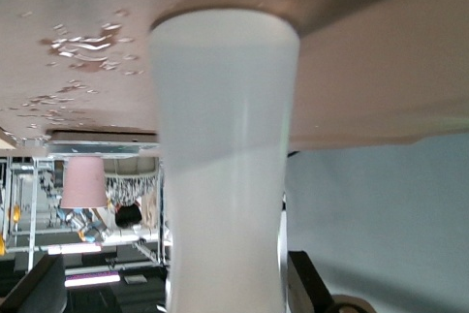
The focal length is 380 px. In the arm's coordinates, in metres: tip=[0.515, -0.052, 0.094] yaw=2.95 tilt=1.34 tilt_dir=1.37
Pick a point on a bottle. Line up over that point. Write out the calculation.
Bottle: at (224, 175)
Spot straight below the gripper: (177, 256)
Error right in the image ≈ 0.019 m
Error up in the image ≈ 0.018 m
Image right, in the arm's axes = (cos(yaw), sin(yaw)) = (cos(2.95), sin(2.95)) = (-0.982, 0.190)
Image up, in the arm's axes = (-sin(yaw), cos(yaw)) = (-0.190, -0.982)
Move = error right · image right + error up · image up = 0.019 · (-0.982, 0.190) + 0.018 · (-0.190, -0.982) = (-0.022, -0.014) m
Goal = tip + move = (0.515, -0.052) + (-0.022, -0.014) = (0.493, -0.066) m
Distance to move = √((-0.022)² + (-0.014)²) = 0.026 m
Lined up already (within 0.02 m)? 0.026 ≥ 0.02, so no
